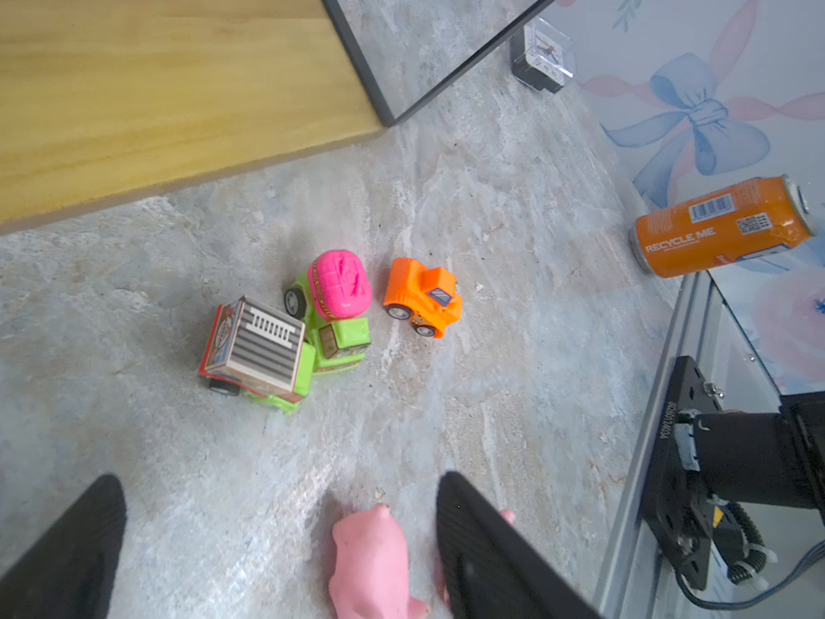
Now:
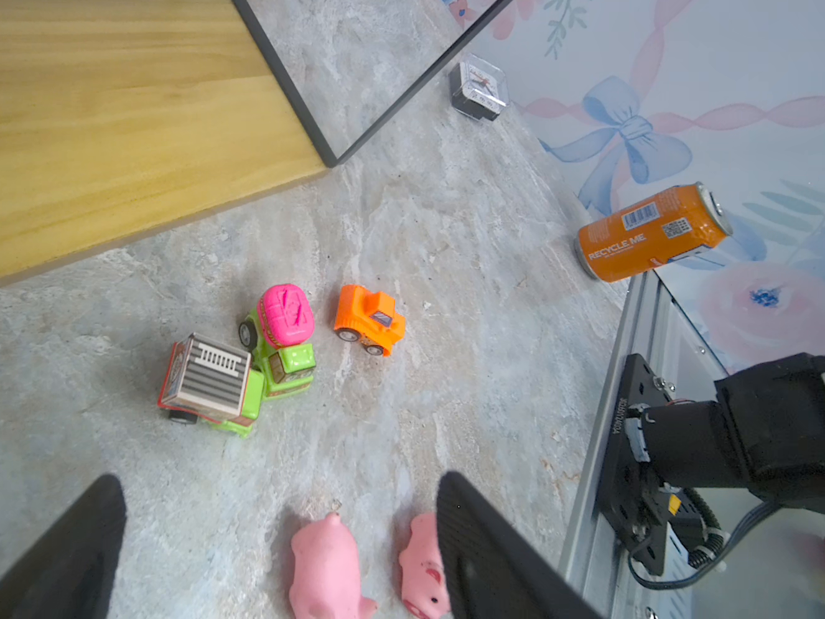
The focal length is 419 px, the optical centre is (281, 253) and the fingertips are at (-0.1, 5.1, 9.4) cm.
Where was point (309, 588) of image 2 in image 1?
[355, 584]
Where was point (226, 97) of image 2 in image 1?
[279, 38]
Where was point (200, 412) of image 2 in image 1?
[245, 383]
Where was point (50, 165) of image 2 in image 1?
[89, 94]
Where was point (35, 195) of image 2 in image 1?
[71, 127]
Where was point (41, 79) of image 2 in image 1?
out of view
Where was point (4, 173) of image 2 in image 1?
[38, 99]
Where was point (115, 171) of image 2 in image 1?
[159, 109]
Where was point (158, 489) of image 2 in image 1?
[195, 463]
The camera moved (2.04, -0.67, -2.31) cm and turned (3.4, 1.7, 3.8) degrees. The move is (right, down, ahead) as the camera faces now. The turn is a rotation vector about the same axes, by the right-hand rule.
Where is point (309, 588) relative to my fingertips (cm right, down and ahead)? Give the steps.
Same point in image 1: (355, 584)
Lens distortion: small
Corrected for the turn = (355, 584) rotated by (-3.4, -1.7, -3.8) degrees = (369, 619)
Shift in x = 369 - 309 = 60 px
Pixels from centre = 369 - 281 = 88 px
Depth = (focal length × move right - pixels from centre × move ahead) / shift = (419 × 2.04 - 88 × (-2.31)) / 60 = (854.76 - (-203.28)) / 60 = 1058.04 / 60 = 17.6 cm
Right of the camera ≈ 1.2 cm
Down from the camera ≈ 13.1 cm
From the fingertips = (right, down, depth) - fingertips = (1.2, 13.1, 17.6) - (-0.1, 5.1, 9.4) = (1.3, 8.0, 8.2) cm
Between the fingers? no
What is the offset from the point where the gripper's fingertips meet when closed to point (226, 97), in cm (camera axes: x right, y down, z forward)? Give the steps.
Same point in image 1: (279, 38)
Lens distortion: small
Corrected for the turn = (279, 38) rotated by (-3.4, -1.7, -3.8) degrees = (254, 69)
Shift in x = 254 - 226 = 28 px
Pixels from centre = 254 - 281 = -27 px
Depth = (focal length × move right - pixels from centre × move ahead) / shift = (419 × 2.04 - (-27) × (-2.31)) / 28 = (854.76 - 62.37) / 28 = 792.39 / 28 = 28.3 cm
Right of the camera ≈ -3.7 cm
Down from the camera ≈ -9.9 cm
From the fingertips = (right, down, depth) - fingertips = (-3.7, -9.9, 28.3) - (-0.1, 5.1, 9.4) = (-3.6, -15.0, 18.9) cm
Between the fingers? no
